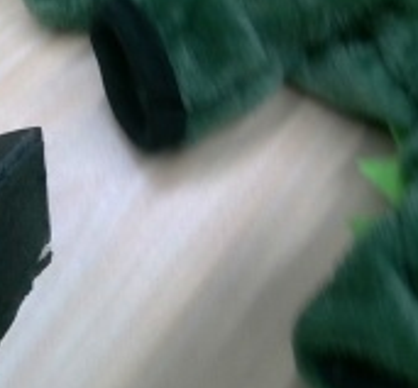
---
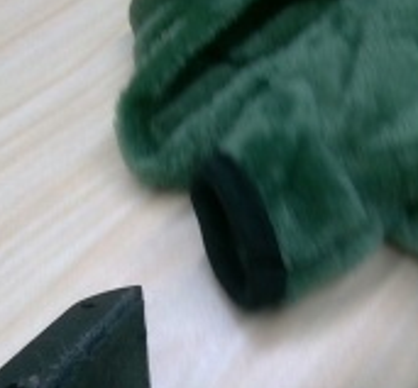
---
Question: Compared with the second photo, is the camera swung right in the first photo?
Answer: yes

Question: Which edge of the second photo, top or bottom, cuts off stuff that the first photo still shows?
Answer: bottom

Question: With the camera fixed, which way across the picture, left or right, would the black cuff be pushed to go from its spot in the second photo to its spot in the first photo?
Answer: left

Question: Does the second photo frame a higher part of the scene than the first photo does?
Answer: yes

